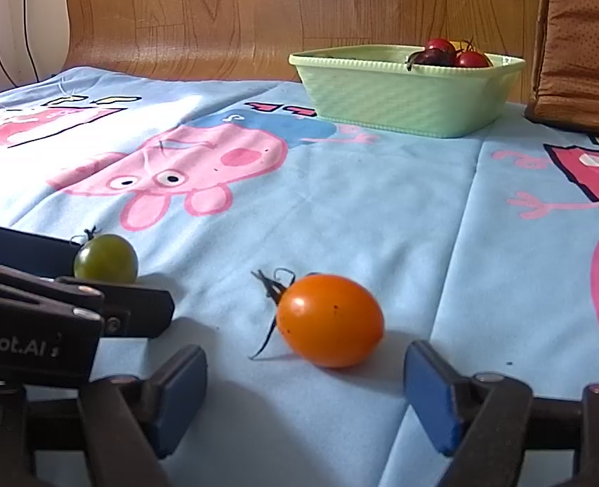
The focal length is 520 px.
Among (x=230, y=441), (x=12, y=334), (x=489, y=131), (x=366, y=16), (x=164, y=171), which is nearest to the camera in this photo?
(x=12, y=334)

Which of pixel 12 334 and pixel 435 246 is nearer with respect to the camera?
pixel 12 334

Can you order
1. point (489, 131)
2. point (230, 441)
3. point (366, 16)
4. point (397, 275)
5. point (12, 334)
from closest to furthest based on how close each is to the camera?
point (12, 334) → point (230, 441) → point (397, 275) → point (489, 131) → point (366, 16)

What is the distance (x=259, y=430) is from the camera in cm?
14.7

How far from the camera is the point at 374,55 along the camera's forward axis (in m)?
0.511

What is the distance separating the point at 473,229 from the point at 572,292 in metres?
0.062

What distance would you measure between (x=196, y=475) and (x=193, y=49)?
2.133 feet

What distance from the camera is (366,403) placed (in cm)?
15.4

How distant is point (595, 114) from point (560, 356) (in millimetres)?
338

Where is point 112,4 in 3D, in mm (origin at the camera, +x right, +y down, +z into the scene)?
(-285, -360, 699)

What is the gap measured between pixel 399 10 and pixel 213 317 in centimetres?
48.8

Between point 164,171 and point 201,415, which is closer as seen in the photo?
point 201,415

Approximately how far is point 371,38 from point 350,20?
33mm

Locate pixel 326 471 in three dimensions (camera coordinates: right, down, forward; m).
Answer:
(0.007, 0.062, 0.133)

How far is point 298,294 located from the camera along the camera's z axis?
167mm

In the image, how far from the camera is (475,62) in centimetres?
35.6

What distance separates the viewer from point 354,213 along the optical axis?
0.856 ft

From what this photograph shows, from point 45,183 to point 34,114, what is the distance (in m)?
0.260

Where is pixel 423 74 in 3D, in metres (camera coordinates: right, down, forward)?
(0.085, -0.116, 0.341)

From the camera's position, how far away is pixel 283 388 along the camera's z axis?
16.1cm

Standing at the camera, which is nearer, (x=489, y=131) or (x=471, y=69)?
(x=471, y=69)

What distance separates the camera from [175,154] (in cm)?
36.0

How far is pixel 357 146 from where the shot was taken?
1.167 feet
